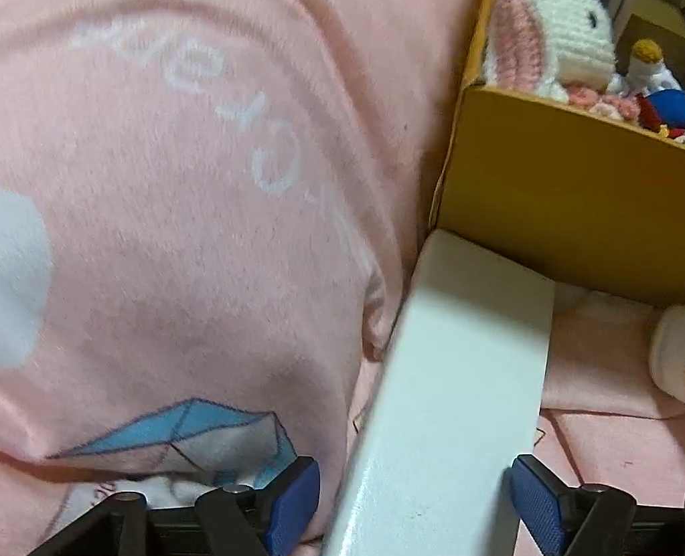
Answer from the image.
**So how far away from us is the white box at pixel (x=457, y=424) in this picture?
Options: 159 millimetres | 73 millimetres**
159 millimetres

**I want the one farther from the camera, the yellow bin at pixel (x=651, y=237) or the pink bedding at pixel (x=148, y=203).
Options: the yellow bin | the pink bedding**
the yellow bin

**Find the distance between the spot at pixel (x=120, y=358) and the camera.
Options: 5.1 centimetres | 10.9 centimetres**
10.9 centimetres

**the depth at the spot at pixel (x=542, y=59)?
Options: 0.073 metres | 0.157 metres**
0.157 metres

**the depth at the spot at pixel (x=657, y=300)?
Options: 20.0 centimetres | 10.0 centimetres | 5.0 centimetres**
20.0 centimetres

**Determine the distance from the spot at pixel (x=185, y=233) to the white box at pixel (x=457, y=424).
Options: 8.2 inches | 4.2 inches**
4.2 inches

